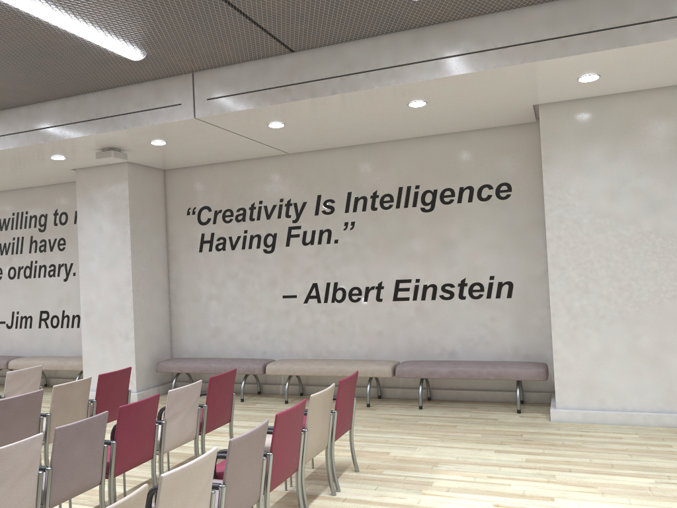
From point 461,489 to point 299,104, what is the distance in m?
3.94

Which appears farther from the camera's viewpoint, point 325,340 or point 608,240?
point 325,340

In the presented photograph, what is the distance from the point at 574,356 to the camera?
640cm

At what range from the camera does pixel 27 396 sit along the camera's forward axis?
15.8 feet

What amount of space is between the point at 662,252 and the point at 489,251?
2042 mm

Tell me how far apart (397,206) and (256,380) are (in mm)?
3253

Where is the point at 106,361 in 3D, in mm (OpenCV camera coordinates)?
(-3465, 1594, 8743)

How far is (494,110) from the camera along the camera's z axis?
6655mm

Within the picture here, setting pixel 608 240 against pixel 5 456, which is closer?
pixel 5 456

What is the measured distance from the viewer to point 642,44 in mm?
4808

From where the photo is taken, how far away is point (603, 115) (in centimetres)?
631

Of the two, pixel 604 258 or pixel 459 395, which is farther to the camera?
pixel 459 395

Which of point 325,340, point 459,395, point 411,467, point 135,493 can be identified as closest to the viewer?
point 135,493

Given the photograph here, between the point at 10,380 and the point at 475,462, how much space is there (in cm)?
475

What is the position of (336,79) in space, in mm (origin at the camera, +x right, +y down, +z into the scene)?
(-16, -1729, 5778)

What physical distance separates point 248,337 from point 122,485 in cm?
387

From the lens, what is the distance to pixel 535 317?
24.1ft

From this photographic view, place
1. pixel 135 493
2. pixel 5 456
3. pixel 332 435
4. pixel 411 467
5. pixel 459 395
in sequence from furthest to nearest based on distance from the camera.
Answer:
pixel 459 395
pixel 411 467
pixel 332 435
pixel 5 456
pixel 135 493

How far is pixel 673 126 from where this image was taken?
607cm

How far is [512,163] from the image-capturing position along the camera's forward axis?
7.47 metres

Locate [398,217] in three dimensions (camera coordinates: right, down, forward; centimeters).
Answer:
(83, -50, 800)

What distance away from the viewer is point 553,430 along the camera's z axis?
240 inches

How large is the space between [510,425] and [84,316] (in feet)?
20.8
